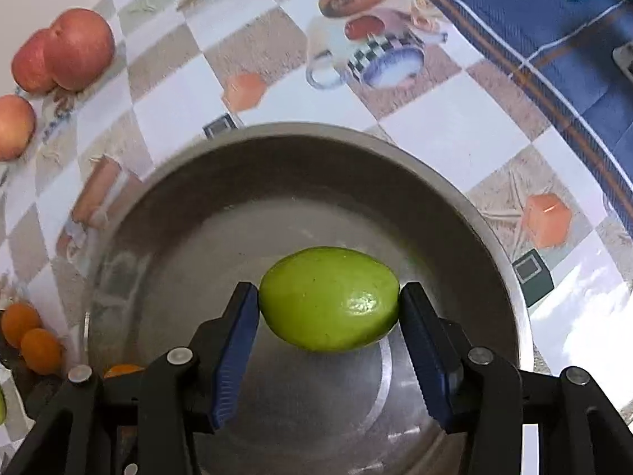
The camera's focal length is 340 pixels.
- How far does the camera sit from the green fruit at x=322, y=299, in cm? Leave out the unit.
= 10.7
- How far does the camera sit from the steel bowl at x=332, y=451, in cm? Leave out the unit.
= 14.3
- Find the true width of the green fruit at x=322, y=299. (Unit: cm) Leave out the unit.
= 4.7
